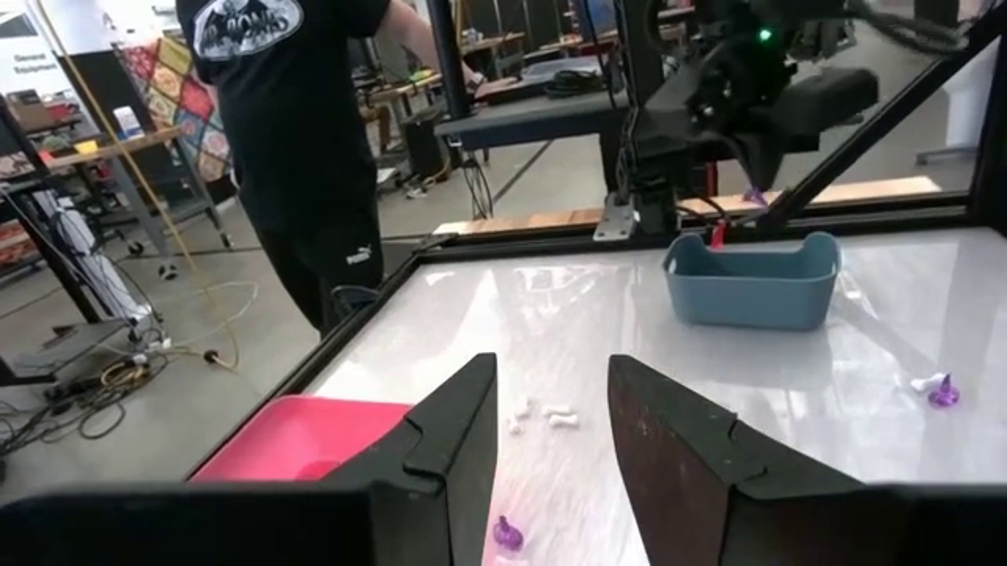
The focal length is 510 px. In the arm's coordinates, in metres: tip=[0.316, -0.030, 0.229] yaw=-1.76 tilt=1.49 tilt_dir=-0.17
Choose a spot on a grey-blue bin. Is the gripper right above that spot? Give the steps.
Grey-blue bin: at (757, 290)
Going straight down, the gripper lands: below the picture
Gap right in the picture ≈ 0.188 m
Gap up in the picture ≈ 0.323 m
Picture right, in the arm's axes = (cos(yaw), sin(yaw)) = (cos(-1.76), sin(-1.76)) = (-0.188, -0.982)
Picture up, in the arm's axes = (-sin(yaw), cos(yaw)) = (0.982, -0.188)
Move = gap right × picture right + gap up × picture up = 0.188 × (-0.188, -0.982) + 0.323 × (0.982, -0.188) = (0.282, -0.245) m
Goal = tip + move = (0.316, -0.030) + (0.282, -0.245) = (0.598, -0.275) m
Length of the move = √(0.282² + (-0.245)²) = 0.374 m
Lined up (within 0.02 m)? 0.374 ≥ 0.02, so no
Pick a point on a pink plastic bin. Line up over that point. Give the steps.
Pink plastic bin: at (306, 433)
Going straight down, the gripper lands: below the picture
Gap right in the picture ≈ -0.224 m
Gap up in the picture ≈ 0.254 m
Picture right, in the arm's axes = (cos(yaw), sin(yaw)) = (cos(-1.76), sin(-1.76)) = (-0.188, -0.982)
Picture up, in the arm's axes = (-sin(yaw), cos(yaw)) = (0.982, -0.188)
Move = gap right × picture right + gap up × picture up = -0.224 × (-0.188, -0.982) + 0.254 × (0.982, -0.188) = (0.292, 0.172) m
Goal = tip + move = (0.316, -0.030) + (0.292, 0.172) = (0.608, 0.142) m
Length of the move = √(0.292² + 0.172²) = 0.339 m
Lined up before moving (within 0.02 m)? 0.339 ≥ 0.02, so no
